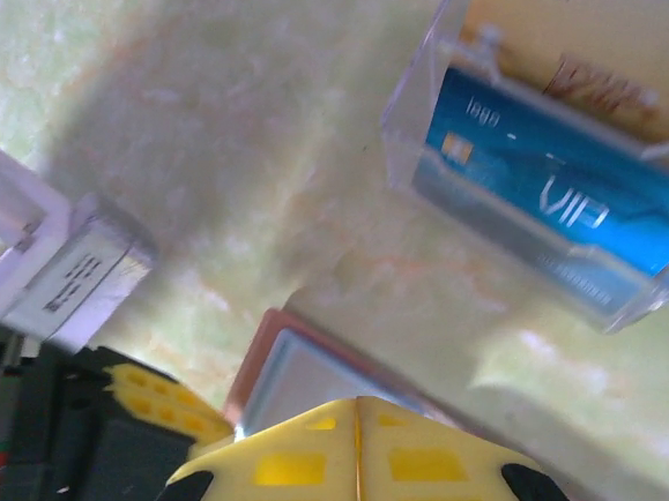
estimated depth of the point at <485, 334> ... 17.9 centimetres
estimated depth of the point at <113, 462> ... 15.5 centimetres
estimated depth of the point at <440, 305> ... 18.7 centimetres
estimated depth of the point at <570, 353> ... 16.6 centimetres
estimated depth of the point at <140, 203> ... 26.2 centimetres
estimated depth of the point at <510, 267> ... 17.7 centimetres
